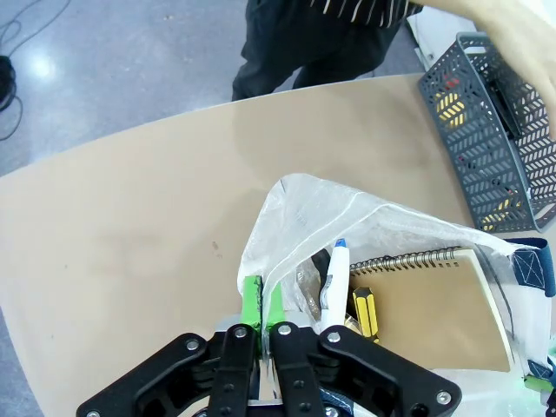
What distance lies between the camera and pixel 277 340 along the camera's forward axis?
10.2cm

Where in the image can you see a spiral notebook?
[426,304]

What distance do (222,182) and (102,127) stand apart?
3.806 feet

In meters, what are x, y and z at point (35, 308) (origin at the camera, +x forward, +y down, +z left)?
(0.303, 0.122, 0.308)

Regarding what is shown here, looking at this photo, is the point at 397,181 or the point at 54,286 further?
the point at 397,181

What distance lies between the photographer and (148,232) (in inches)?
13.70

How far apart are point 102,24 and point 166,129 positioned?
1.516 m

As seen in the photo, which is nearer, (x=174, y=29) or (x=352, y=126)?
(x=352, y=126)

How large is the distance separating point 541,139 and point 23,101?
1.966 meters

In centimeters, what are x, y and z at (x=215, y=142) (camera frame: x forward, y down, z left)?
(37.8, -8.6, 7.6)

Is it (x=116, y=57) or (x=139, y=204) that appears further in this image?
(x=116, y=57)

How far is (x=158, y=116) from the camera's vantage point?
1.269m

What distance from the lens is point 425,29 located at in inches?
57.09

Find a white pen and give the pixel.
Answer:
(333, 274)

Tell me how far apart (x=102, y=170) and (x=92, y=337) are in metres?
0.205

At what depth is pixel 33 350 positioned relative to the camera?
0.292 metres

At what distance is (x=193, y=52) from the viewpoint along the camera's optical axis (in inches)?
52.90

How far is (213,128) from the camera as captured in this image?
1.247 ft

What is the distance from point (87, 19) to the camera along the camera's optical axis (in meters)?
1.277

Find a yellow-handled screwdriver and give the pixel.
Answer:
(365, 314)
